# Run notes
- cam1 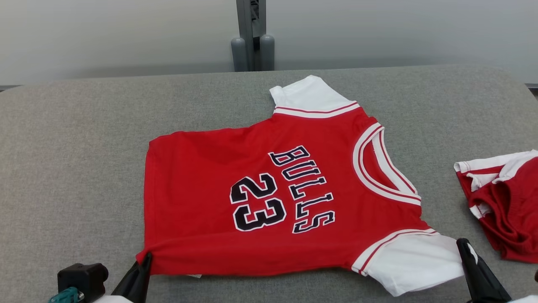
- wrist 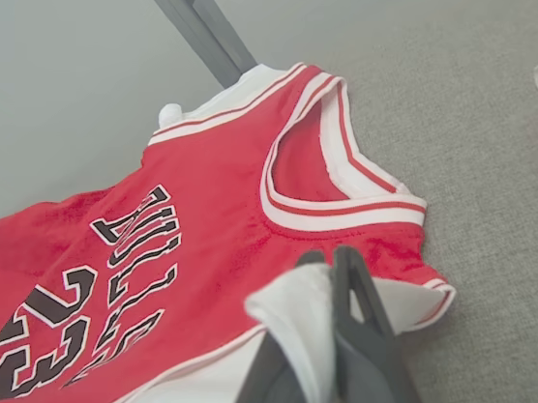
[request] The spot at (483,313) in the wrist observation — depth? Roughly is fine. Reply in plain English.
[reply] The depth is 180 millimetres.
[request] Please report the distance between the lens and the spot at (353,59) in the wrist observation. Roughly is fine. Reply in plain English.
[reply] The spot at (353,59) in the wrist observation sits about 379 millimetres away.
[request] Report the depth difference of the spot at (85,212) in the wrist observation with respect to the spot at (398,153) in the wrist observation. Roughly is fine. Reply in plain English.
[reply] The spot at (85,212) in the wrist observation is farther by 131 millimetres.
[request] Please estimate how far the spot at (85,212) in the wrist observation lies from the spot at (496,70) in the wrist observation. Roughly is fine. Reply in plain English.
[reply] I'd say 316 millimetres.
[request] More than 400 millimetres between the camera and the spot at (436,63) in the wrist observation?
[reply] no
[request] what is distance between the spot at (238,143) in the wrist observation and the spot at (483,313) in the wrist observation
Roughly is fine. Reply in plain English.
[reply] Close to 217 millimetres.
